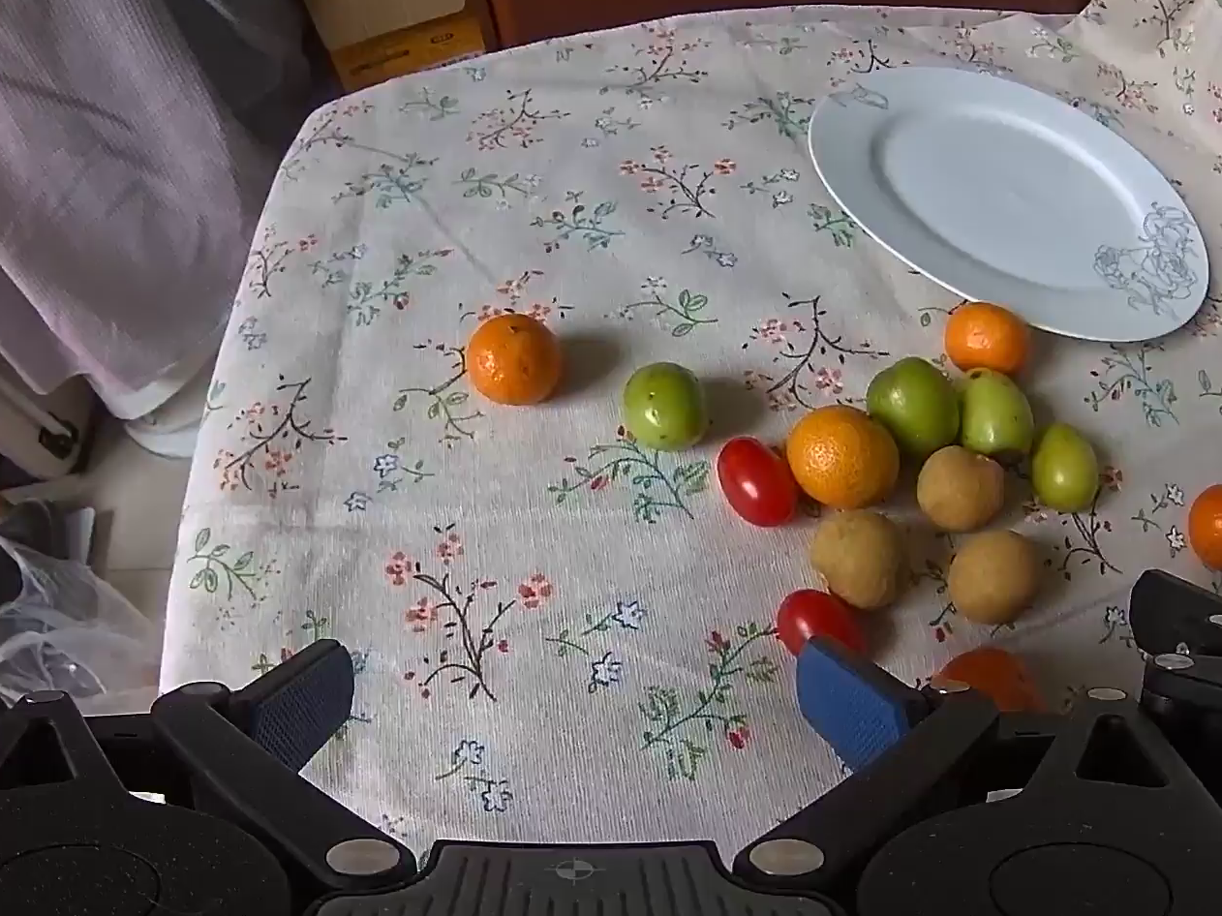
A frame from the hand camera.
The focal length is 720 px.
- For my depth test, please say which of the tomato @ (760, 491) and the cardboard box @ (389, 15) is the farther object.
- the cardboard box
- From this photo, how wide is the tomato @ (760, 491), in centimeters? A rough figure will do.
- 2 cm
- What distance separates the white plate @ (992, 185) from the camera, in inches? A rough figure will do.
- 11 in
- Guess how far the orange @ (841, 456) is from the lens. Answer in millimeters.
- 200 mm
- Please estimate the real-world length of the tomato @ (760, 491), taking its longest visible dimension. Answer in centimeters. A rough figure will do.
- 3 cm
